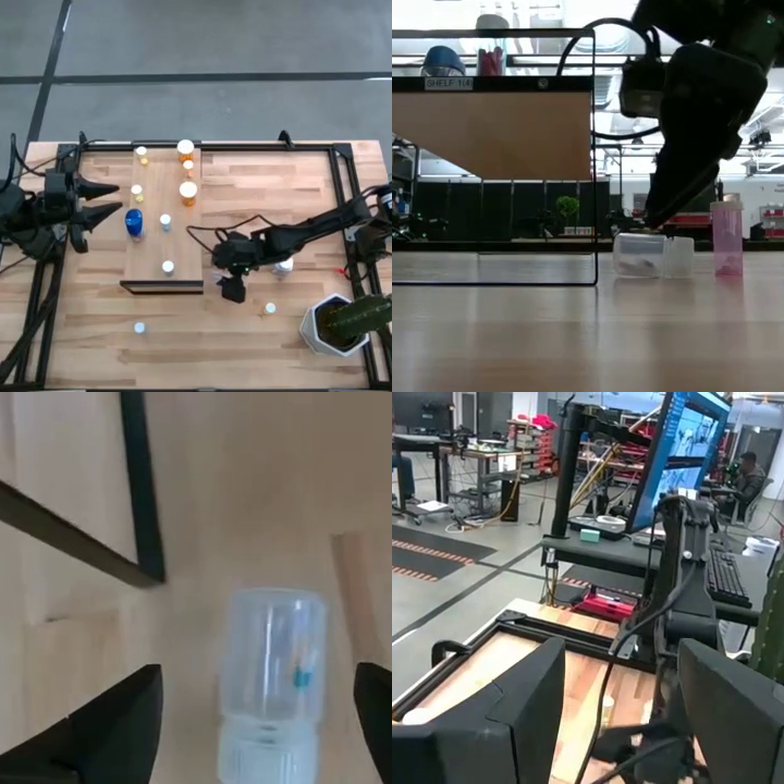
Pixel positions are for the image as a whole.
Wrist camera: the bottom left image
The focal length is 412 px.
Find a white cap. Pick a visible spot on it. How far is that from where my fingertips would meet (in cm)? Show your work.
Where the fingertips would meet: at (268, 684), depth ≈ 10.9 cm
White cap: at (266, 760), depth ≈ 13.7 cm
Forward = object depth − fingertip depth = 13.7 − 10.9 = 2.8 cm
Right of the fingertips ≈ 0.2 cm
Down from the fingertips ≈ 3.0 cm
Distance = √(forward² + right² + down²) = √(2.8² + 0.2² + 3.0²) = 4.1 cm
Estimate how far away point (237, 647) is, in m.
0.150
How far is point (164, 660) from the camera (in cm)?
15.7
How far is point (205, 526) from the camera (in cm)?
16.2
